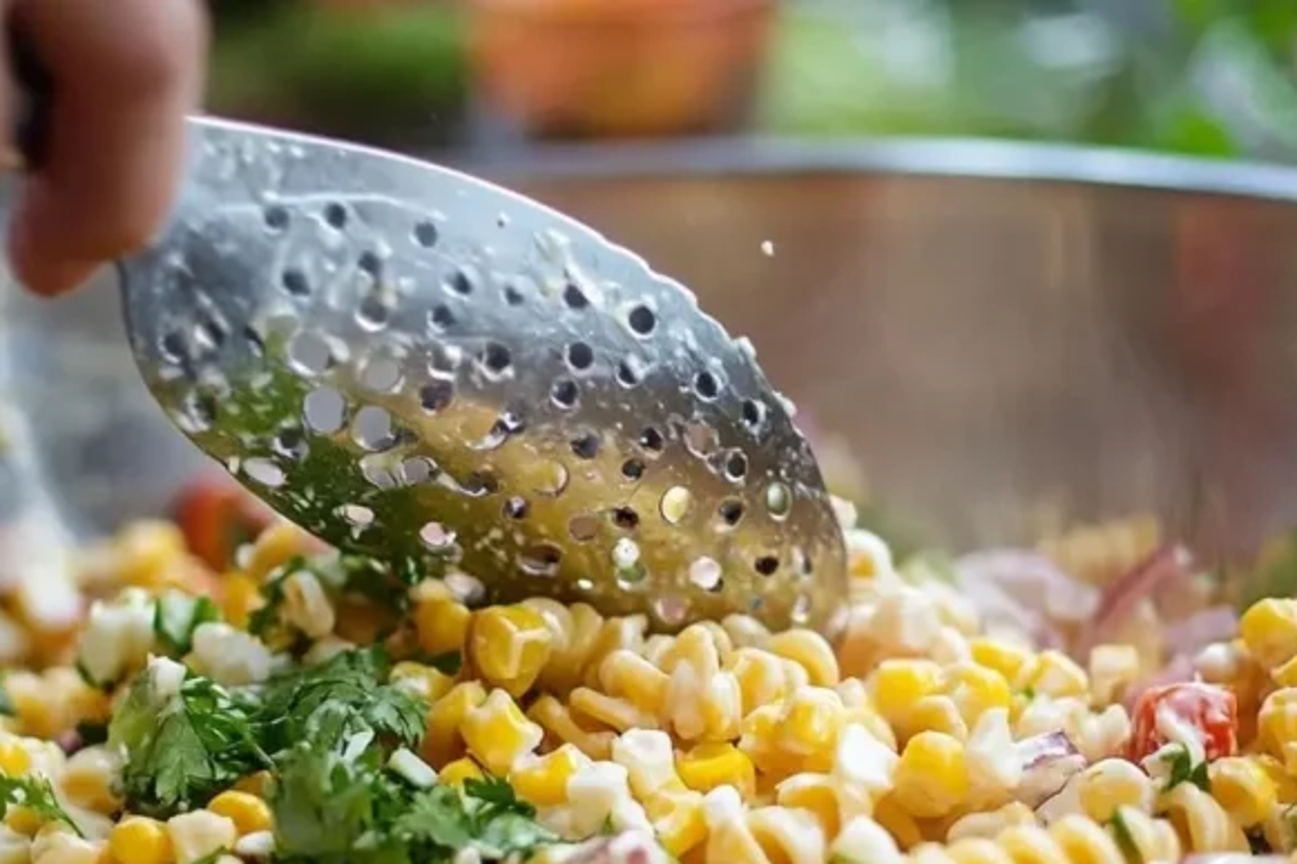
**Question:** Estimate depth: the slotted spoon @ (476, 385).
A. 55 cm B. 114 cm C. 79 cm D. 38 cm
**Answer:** A

